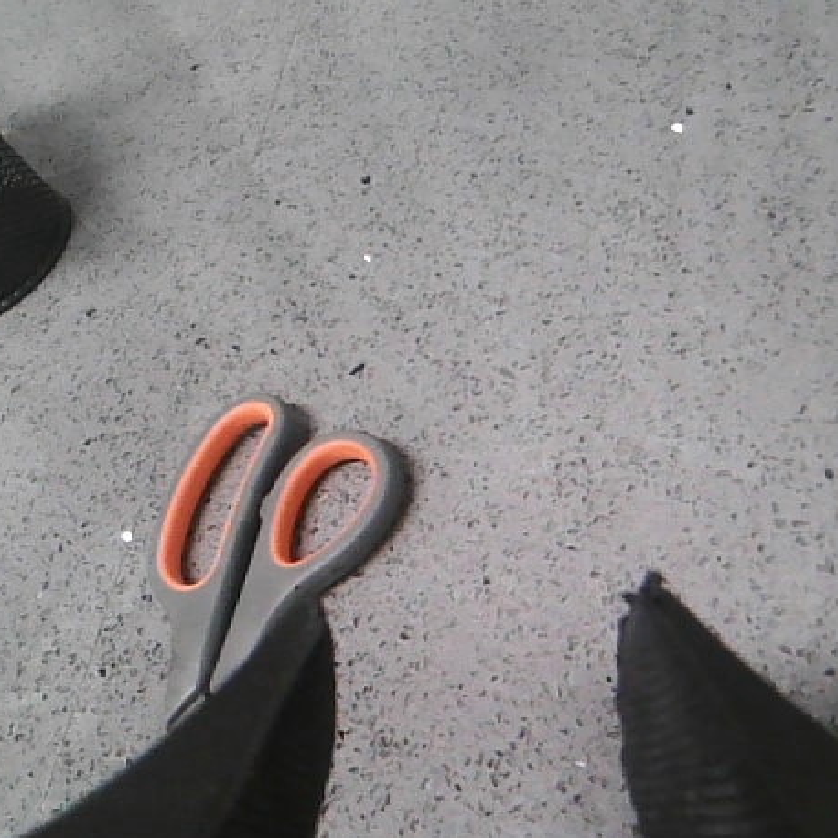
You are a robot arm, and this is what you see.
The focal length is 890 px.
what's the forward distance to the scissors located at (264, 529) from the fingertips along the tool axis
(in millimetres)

147 millimetres ahead.

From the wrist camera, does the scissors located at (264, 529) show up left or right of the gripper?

Should be left.

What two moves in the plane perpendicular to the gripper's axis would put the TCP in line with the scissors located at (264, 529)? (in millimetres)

Move 65 millimetres to the left and 57 millimetres down.

